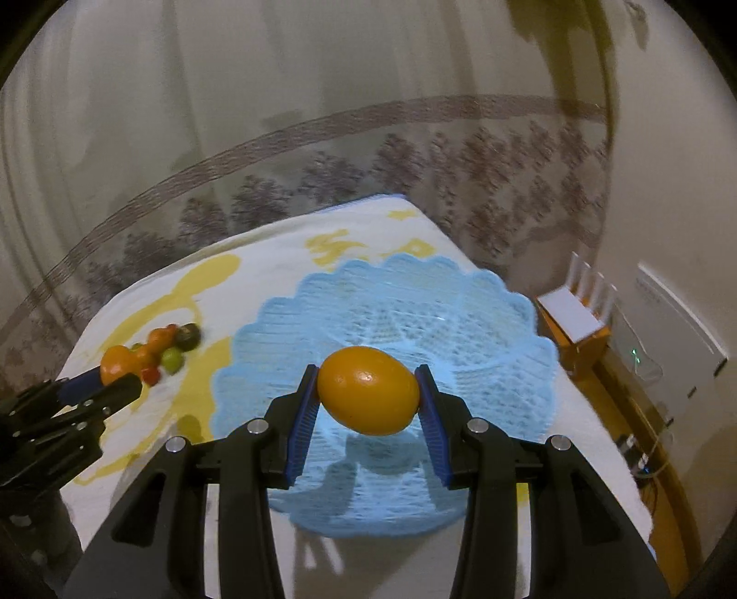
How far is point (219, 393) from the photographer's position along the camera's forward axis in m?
0.157

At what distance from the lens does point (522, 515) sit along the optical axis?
0.367ft

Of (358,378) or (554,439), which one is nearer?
(554,439)

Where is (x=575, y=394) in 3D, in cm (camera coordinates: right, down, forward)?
(15.9, 7.0, 16.3)

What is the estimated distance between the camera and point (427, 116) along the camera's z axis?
1.419 feet

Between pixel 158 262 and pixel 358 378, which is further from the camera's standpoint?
pixel 158 262

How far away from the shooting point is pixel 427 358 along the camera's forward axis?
220 millimetres

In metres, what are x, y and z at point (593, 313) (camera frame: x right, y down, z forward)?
(0.762, 0.036, 0.715)

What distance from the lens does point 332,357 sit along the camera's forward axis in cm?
11.6

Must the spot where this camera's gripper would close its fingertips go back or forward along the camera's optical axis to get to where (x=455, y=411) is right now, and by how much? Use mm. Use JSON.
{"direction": "back", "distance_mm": 43}

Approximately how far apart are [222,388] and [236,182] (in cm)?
49.8

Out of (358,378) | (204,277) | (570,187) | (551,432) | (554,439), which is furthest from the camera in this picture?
(570,187)

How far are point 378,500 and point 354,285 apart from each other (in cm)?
17.7

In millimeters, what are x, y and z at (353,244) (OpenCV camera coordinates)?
(-15, -79, 378)

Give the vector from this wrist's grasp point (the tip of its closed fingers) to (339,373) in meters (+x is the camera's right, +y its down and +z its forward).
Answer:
(-0.011, -0.009, -0.022)

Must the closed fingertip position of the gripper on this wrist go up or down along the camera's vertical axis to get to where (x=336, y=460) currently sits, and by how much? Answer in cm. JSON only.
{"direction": "down", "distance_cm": 6.6}

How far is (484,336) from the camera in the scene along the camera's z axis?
0.200 metres

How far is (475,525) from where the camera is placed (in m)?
0.042

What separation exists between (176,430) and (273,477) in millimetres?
240

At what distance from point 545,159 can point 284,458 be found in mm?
877

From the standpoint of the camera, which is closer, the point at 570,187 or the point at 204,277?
the point at 204,277

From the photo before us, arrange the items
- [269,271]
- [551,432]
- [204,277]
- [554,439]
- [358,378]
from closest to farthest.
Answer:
[554,439] → [358,378] → [551,432] → [269,271] → [204,277]

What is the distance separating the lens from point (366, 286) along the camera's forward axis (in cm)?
25.4

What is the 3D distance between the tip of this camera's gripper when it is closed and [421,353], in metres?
0.106

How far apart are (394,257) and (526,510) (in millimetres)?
222

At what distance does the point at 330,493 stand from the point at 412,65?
0.623 metres

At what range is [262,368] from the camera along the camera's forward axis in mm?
201
